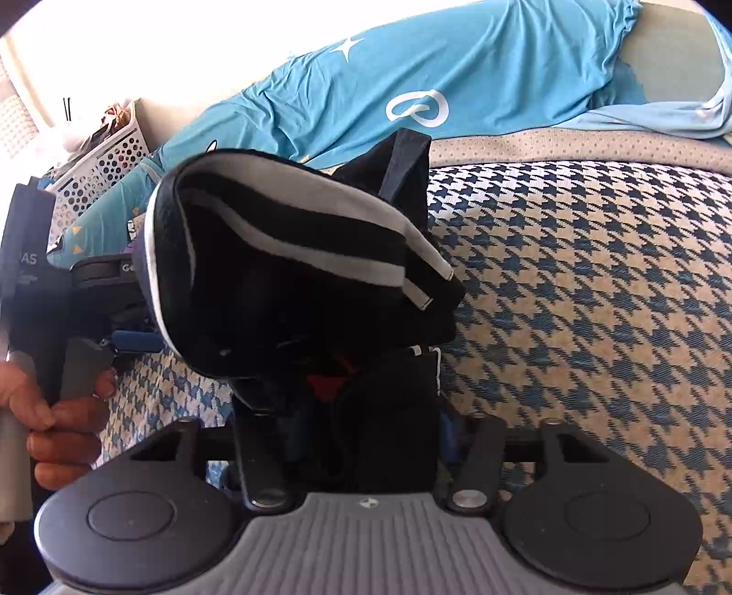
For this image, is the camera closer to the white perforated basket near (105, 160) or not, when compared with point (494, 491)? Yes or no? No
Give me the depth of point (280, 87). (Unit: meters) Approximately 0.386 m
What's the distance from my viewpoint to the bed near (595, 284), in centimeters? Approximately 17.2 cm
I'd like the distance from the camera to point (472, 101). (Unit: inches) Approximately 11.7 in
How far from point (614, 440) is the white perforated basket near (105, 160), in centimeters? Approximately 93.9 cm
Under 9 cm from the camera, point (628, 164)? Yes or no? No
